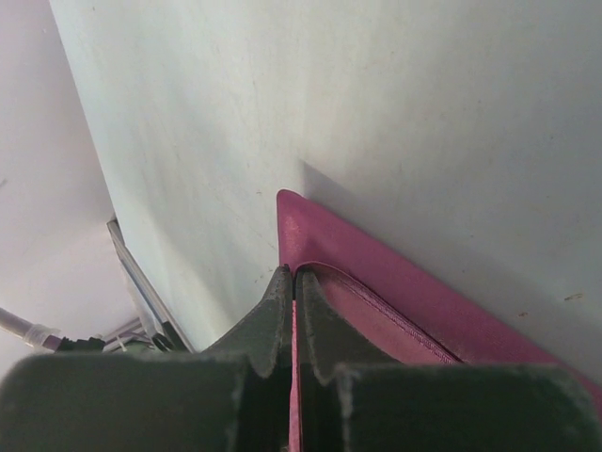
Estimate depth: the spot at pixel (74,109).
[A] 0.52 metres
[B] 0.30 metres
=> A
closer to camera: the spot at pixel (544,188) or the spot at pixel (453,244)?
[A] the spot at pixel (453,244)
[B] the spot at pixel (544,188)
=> B
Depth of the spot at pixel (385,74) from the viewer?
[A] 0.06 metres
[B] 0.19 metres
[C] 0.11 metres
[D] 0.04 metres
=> C
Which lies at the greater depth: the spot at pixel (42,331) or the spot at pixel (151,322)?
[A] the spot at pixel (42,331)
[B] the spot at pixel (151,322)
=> B
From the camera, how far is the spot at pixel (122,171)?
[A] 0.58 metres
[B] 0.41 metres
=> B
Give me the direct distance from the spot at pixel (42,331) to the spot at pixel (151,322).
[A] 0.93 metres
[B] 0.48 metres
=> B
